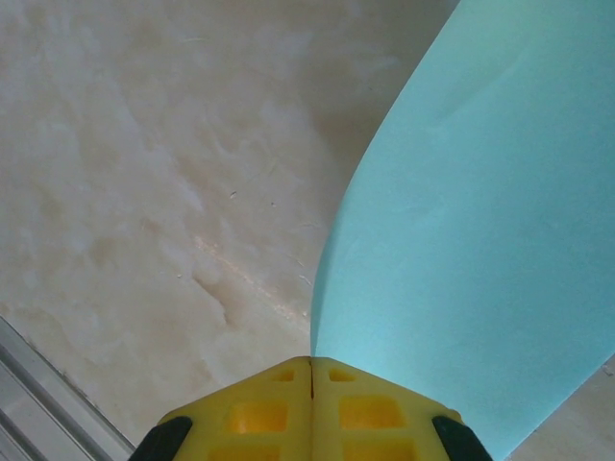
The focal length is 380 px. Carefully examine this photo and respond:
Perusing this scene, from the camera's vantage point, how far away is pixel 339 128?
13.3 cm

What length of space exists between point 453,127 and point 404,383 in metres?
0.09

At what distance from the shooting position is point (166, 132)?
155mm

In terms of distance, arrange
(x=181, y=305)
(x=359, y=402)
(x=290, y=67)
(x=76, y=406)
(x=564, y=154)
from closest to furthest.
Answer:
(x=359, y=402)
(x=564, y=154)
(x=290, y=67)
(x=181, y=305)
(x=76, y=406)

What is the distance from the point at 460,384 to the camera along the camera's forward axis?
12.5 centimetres

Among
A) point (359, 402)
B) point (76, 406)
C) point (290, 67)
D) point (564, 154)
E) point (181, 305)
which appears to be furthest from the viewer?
point (76, 406)

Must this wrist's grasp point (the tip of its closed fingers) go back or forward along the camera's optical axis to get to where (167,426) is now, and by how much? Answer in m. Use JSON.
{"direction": "back", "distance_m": 0.032}

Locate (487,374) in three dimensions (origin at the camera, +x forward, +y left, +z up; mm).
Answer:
(122, -59, -45)

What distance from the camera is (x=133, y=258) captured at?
6.44 inches

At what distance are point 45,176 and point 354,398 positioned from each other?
17.9 centimetres

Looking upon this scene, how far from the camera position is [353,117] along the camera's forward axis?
0.13m

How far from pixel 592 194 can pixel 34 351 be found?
242 mm

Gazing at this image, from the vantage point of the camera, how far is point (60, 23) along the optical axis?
0.17 metres

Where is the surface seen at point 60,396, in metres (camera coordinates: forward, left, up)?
(0.181, 0.120, -0.078)

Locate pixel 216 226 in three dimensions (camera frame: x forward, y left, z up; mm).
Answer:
(150, 36, 3)

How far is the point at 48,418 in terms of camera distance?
184mm

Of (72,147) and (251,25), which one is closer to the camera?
(251,25)

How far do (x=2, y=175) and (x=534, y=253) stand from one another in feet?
0.77

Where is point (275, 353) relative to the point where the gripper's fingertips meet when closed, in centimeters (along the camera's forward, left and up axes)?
(5.3, 1.3, -1.1)

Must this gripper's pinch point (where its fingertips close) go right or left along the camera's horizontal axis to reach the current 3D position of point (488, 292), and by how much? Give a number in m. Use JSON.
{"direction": "right", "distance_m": 0.057}

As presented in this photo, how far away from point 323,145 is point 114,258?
0.345ft

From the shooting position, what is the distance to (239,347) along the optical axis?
15.0 centimetres

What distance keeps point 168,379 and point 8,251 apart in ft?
0.35

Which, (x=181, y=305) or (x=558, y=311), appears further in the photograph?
(x=181, y=305)

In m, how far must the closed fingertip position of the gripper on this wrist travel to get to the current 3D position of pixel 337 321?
0.04

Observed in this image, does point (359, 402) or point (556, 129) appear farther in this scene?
point (556, 129)

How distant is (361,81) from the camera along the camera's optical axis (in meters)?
0.13
